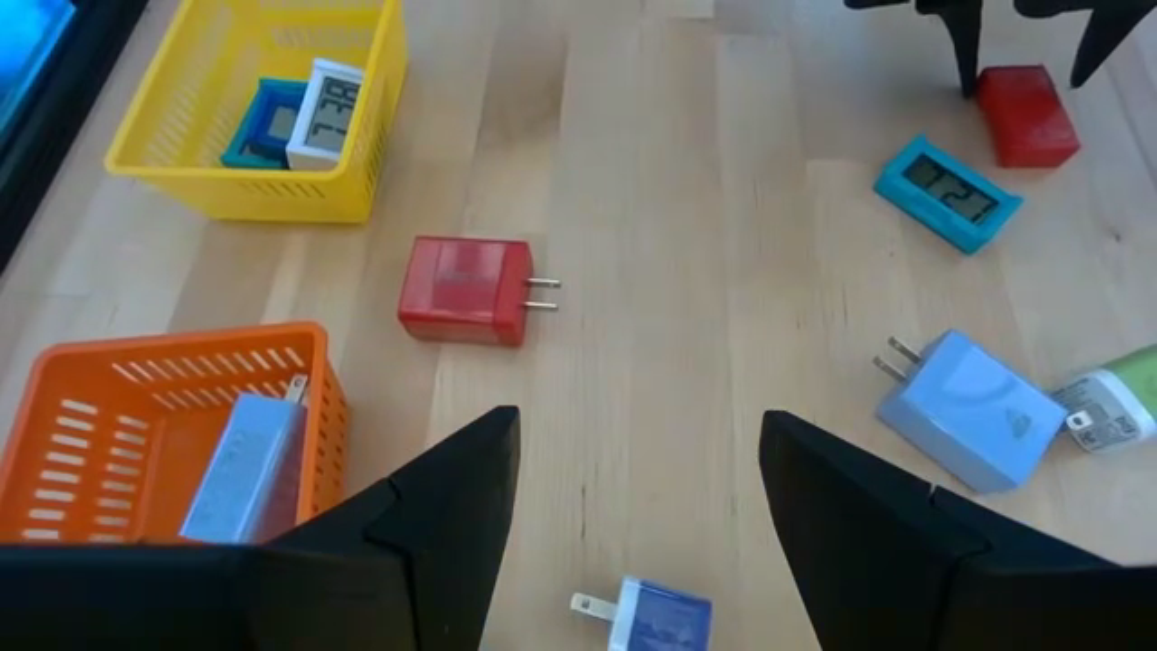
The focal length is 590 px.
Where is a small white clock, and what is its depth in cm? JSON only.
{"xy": [329, 113], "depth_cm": 30.6}
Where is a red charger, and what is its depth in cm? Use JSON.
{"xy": [465, 286], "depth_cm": 27.0}
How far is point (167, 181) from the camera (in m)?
0.272
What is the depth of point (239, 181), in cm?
27.4
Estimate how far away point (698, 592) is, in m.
0.239
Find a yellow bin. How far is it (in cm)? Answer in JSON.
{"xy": [255, 113], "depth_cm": 31.4}
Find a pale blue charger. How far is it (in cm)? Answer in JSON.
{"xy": [241, 469], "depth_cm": 21.6}
